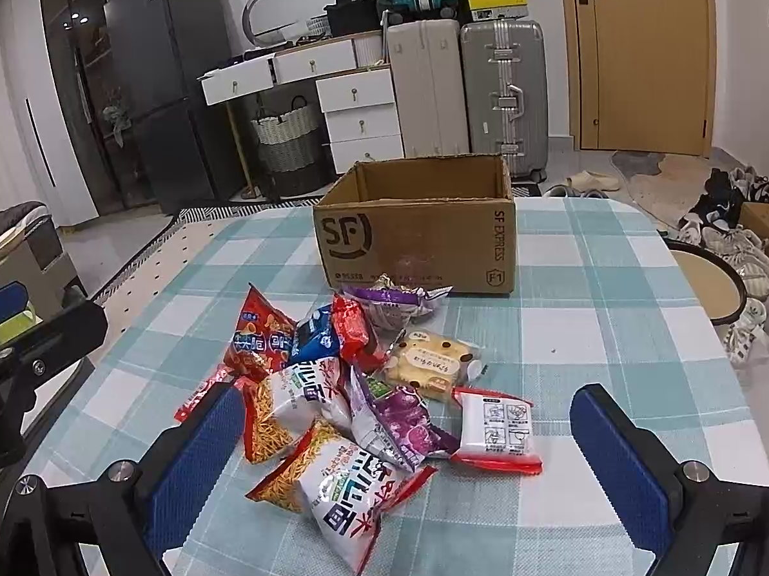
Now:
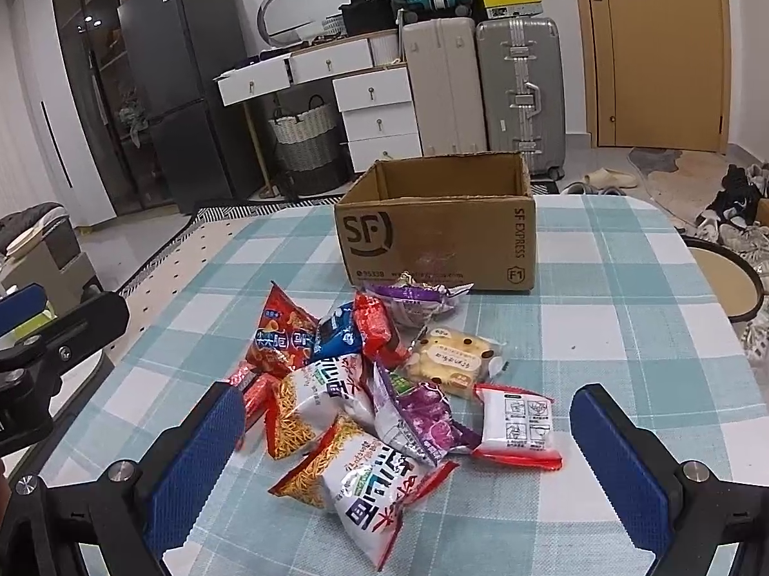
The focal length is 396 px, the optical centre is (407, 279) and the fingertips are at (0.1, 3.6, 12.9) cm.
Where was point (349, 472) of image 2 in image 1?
[326, 477]
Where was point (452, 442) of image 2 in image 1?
[431, 447]
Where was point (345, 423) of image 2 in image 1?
[322, 427]
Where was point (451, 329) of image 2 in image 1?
[430, 332]
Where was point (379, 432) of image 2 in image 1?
[357, 437]
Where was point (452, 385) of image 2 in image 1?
[431, 389]
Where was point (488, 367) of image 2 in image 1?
[467, 371]
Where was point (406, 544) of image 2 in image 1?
[385, 549]
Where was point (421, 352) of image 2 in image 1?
[399, 355]
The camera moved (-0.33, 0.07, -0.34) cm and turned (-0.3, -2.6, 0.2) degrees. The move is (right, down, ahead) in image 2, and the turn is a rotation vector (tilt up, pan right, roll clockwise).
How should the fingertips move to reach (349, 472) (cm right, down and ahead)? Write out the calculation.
Same point in image 1: (326, 477)
Lens distortion: too large to triangulate
Depth by eye ≈ 23.5 cm
Right of the camera ≈ -3.8 cm
Down from the camera ≈ 12.7 cm
From the fingertips = (right, down, depth) − fingertips = (-3.8, 12.7, 23.5) − (0.1, 3.6, 12.9) = (-3.9, 9.1, 10.6) cm
If I closed now, would that point be between the fingertips? no
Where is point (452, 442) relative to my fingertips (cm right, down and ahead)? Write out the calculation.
Same point in image 1: (431, 447)
Lens distortion: small
Corrected for the turn = (431, 447) rotated by (0.3, 2.6, -0.2) degrees = (450, 445)
Parallax in y = 445 − 442 = 3 px, too small to triangulate
Depth by eye ≈ 25.7 cm
Right of the camera ≈ 3.2 cm
Down from the camera ≈ 11.4 cm
From the fingertips = (right, down, depth) − fingertips = (3.2, 11.4, 25.7) − (0.1, 3.6, 12.9) = (3.1, 7.8, 12.8) cm
If I closed now, would that point be between the fingertips? no
